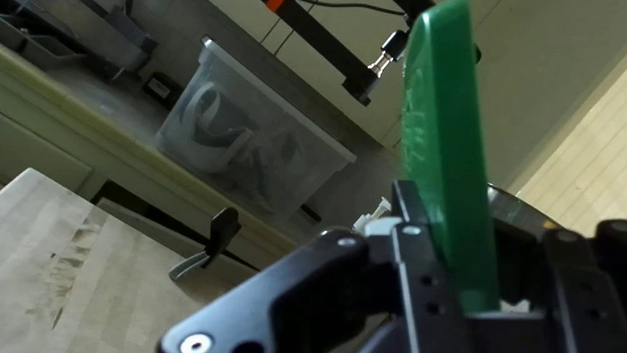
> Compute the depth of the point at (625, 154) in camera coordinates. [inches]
78.7 in
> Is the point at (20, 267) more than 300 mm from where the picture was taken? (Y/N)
Y
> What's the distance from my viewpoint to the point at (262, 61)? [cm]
128.2 cm
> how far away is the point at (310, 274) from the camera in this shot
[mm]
107 mm
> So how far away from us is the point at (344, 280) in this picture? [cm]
11.6 cm
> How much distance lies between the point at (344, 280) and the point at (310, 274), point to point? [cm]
1.3 cm
